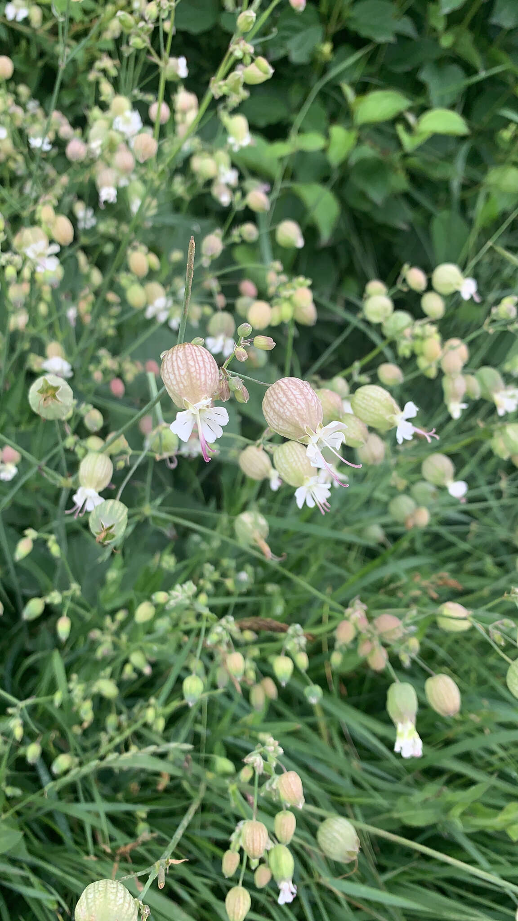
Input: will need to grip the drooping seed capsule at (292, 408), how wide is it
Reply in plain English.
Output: Around 14 millimetres, I'd say.
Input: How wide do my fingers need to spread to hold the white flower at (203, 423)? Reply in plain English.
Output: That'd be about 14 millimetres.
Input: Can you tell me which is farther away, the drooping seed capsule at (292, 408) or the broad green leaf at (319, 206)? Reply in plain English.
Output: The broad green leaf.
